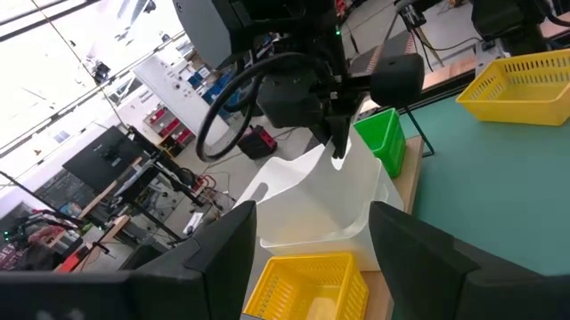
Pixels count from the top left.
The separation between the fingertips and the yellow basket at (x=312, y=287) measures 0.389 metres.
Lining my fingers up with the green basket at (x=388, y=149) takes a sideways move of 0.154 metres right.
To be level with the green basket at (x=388, y=149), the gripper must still advance 0.356 metres.
